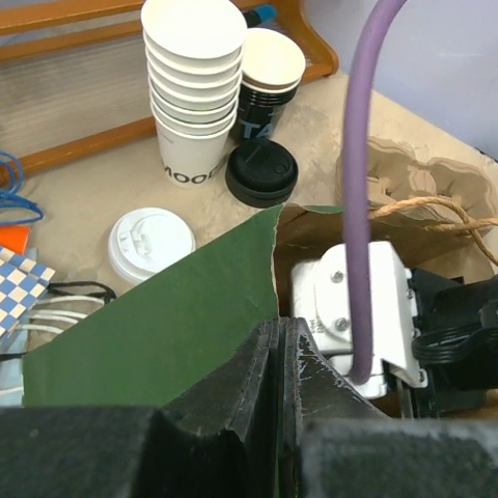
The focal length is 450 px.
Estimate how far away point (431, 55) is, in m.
0.69
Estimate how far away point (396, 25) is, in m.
0.68
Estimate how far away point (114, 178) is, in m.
0.52
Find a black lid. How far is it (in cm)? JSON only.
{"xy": [261, 163], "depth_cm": 54.5}
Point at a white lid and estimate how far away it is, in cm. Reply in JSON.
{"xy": [151, 239], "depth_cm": 47.1}
